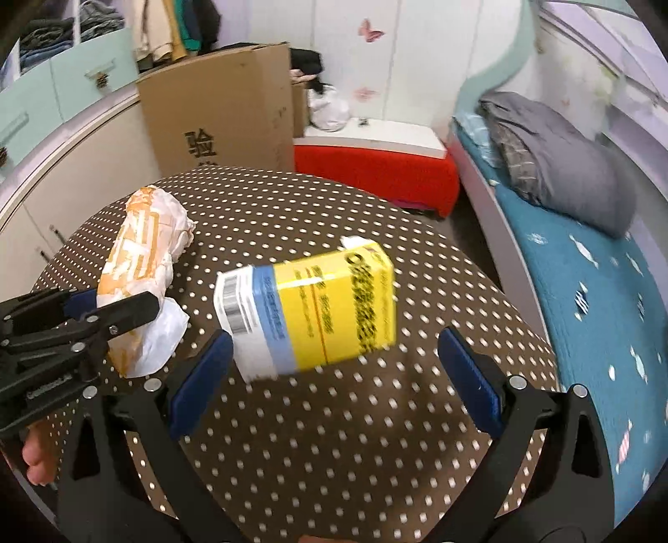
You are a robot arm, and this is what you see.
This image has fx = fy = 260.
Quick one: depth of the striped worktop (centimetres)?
I'd need a view that shows the striped worktop, and this one doesn't.

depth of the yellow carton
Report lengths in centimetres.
Maybe 13.1 centimetres.

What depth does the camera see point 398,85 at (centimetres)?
About 108.6 centimetres from the camera.

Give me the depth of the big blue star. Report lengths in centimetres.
I can't find the big blue star in this picture.

